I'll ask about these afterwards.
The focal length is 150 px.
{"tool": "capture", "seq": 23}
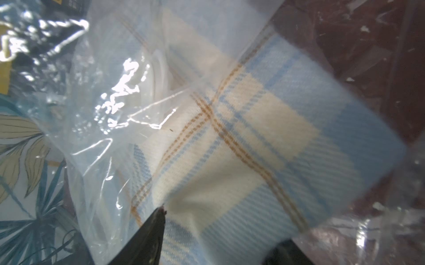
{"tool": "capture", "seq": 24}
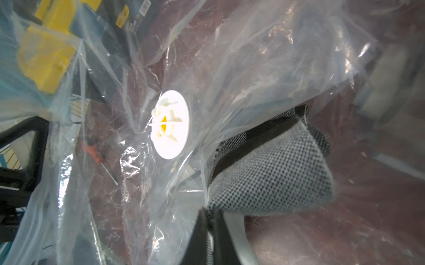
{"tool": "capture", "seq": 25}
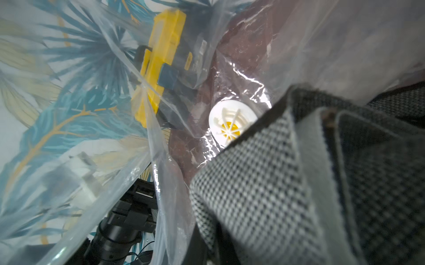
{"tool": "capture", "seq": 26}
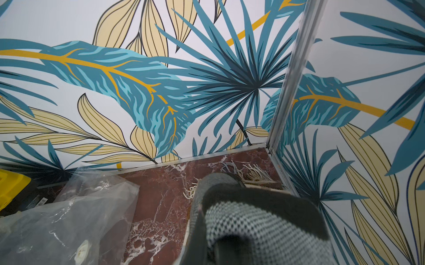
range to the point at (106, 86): 42.3 cm
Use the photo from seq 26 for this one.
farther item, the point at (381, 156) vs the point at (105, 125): the point at (105, 125)
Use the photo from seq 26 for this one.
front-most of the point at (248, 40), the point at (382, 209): the point at (382, 209)
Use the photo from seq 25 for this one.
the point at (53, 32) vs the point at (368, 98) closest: the point at (368, 98)
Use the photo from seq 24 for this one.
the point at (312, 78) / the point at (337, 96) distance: 4.6 cm
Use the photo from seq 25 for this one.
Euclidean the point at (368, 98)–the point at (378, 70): 3.9 cm
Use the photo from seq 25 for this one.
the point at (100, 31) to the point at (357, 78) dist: 79.4 cm
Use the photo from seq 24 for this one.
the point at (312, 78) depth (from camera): 25.4 cm
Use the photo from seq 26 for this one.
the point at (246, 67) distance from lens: 45.5 cm
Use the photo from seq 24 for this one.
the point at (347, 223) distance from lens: 20.7 cm
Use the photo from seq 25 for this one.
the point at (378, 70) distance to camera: 21.2 cm
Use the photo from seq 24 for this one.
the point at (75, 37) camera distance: 34.1 cm
